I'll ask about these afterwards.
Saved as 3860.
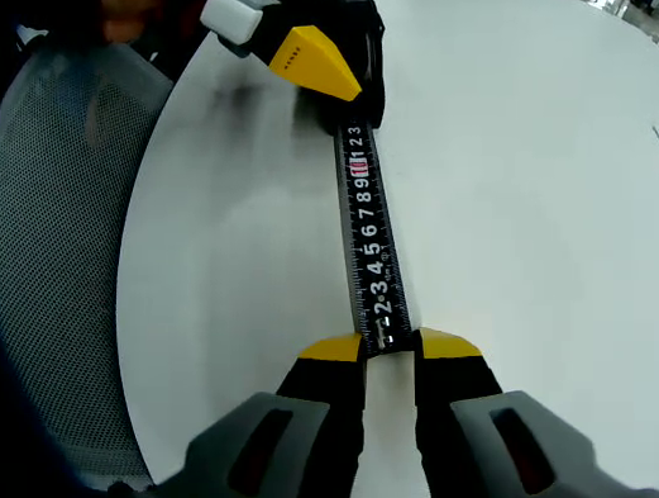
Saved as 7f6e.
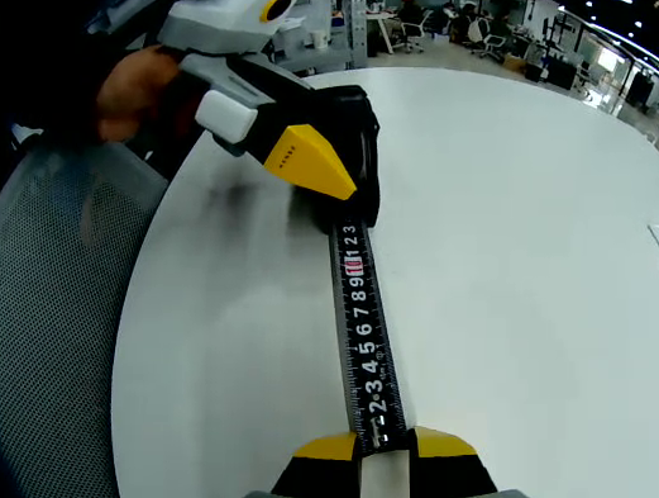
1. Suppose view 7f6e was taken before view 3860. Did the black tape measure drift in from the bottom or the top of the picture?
the bottom
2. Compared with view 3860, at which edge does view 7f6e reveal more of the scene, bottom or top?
top
